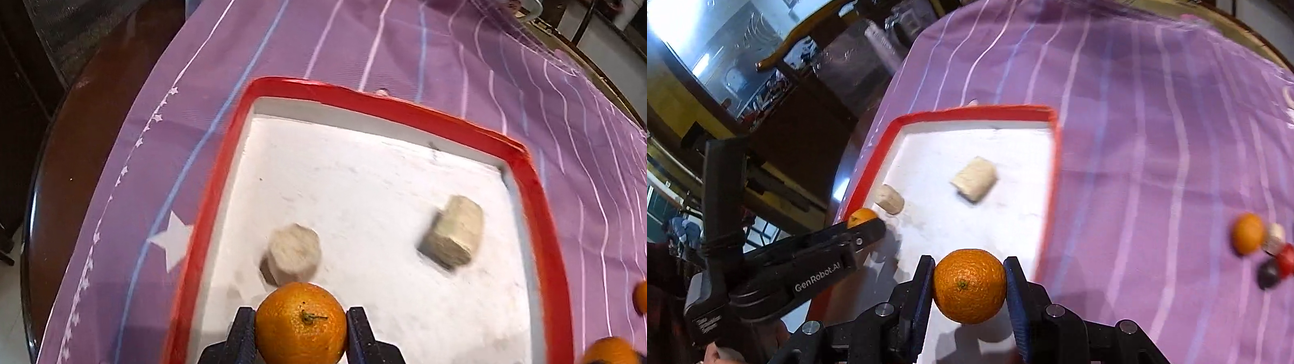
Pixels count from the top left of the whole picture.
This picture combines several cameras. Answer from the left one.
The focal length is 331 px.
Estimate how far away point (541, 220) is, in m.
0.177
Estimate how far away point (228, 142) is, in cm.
16.5
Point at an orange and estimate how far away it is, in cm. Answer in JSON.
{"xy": [302, 330], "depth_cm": 10.3}
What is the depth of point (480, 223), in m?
0.164
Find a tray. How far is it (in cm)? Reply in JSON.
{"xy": [540, 213], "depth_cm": 17.9}
